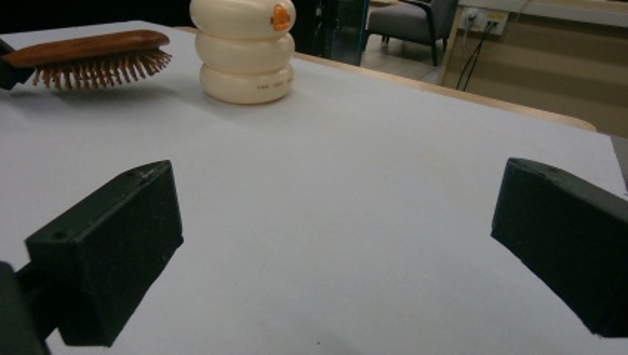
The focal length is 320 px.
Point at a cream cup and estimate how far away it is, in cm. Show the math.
Location: (243, 48)
Edges: (197, 52), (294, 52)
Span in the image = 294 − 197 = 97 px
True span ≈ 9.6 cm
Distance = focal length × true span ÷ span in the image = 320 × 9.6 ÷ 97 = 31.7 cm
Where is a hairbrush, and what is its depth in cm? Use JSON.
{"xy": [89, 51], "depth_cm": 29.2}
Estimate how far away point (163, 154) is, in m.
0.253
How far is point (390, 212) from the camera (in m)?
0.210
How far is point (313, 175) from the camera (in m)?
0.241
